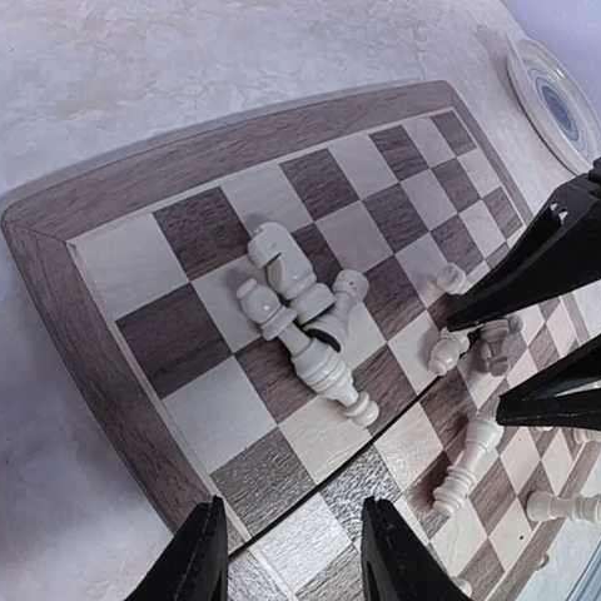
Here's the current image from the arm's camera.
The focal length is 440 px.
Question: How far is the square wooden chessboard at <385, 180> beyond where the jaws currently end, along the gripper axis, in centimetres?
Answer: Roughly 15.4 cm

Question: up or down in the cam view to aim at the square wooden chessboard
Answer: Up

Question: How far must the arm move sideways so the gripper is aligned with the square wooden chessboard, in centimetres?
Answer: Right: 4.8 cm

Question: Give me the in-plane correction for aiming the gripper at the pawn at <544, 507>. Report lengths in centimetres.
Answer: Right: 13.8 cm and down: 9.9 cm

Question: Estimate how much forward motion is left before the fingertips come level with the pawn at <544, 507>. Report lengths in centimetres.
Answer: Roughly 6.3 cm

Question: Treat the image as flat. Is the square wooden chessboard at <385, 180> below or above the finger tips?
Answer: Above

